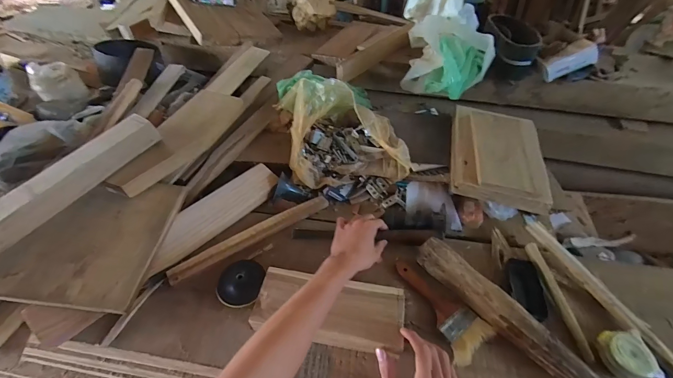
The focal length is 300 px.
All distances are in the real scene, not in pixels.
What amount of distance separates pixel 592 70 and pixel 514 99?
0.653 ft

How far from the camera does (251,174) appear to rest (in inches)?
26.78

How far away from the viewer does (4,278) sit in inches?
18.08

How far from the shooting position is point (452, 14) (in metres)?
0.81

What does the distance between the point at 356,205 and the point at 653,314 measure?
22.01 inches

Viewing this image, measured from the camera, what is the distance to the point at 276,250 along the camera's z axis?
614mm

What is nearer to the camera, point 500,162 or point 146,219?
point 146,219

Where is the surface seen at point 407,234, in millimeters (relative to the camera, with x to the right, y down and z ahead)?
(147, 94, 637)

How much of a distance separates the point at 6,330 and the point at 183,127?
0.45m

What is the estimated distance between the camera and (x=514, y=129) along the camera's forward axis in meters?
0.71

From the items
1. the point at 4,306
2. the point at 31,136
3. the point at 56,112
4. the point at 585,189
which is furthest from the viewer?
the point at 585,189

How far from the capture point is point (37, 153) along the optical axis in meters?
0.68

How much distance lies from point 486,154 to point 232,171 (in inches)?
22.31

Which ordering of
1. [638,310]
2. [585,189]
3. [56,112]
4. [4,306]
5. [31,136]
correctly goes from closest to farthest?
[4,306], [638,310], [31,136], [56,112], [585,189]

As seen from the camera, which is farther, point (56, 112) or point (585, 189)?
point (585, 189)

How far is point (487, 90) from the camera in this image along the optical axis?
3.181 ft

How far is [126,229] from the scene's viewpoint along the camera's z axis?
1.799ft

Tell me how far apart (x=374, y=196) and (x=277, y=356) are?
41.8 cm

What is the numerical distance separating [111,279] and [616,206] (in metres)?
1.36

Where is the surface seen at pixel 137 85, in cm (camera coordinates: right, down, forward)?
(-50.1, -26.1, 75.7)

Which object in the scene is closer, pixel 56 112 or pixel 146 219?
pixel 146 219

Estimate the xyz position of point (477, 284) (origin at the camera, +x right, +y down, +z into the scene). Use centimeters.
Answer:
(23.6, 16.1, 51.6)

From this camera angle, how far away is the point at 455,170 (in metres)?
0.65
